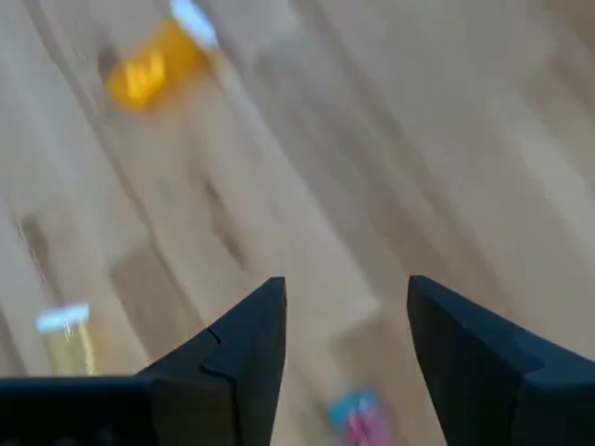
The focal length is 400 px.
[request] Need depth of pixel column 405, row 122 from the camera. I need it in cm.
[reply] 18.7 cm
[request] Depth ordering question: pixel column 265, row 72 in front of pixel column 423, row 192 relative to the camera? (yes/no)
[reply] no
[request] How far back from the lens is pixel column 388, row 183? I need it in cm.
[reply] 18.9 cm
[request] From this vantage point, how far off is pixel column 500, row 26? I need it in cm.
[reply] 17.4 cm
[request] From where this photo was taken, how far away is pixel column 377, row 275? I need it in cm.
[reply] 19.0 cm
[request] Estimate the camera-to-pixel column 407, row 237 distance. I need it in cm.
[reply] 18.6 cm
